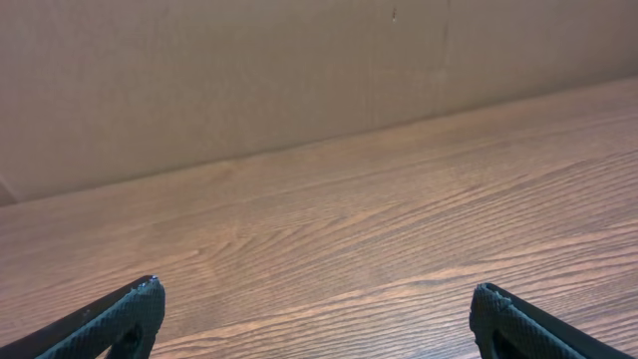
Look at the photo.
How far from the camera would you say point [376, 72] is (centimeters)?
58.0 centimeters
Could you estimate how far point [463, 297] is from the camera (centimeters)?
28.4 centimeters
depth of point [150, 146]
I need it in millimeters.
577 millimeters
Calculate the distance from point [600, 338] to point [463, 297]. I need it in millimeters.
95 millimeters
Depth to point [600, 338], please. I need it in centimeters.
23.8 centimeters
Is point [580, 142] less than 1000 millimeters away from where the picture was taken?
Yes
